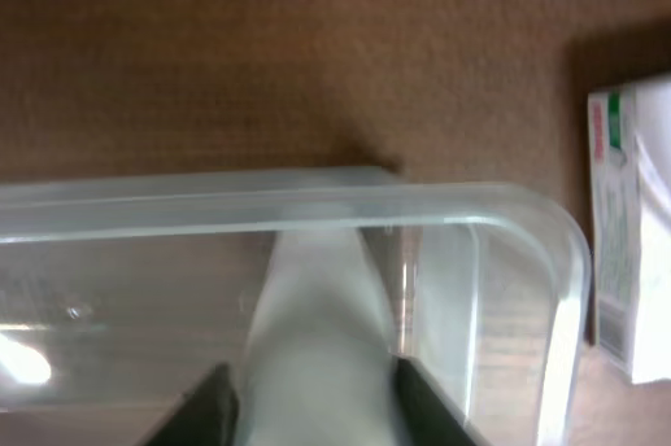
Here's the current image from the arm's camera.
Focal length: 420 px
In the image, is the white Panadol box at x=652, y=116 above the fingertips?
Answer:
yes
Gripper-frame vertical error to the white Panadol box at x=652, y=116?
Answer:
up: 4.8 cm
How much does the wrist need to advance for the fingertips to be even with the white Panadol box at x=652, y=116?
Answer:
7.5 cm
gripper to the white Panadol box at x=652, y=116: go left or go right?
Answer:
right
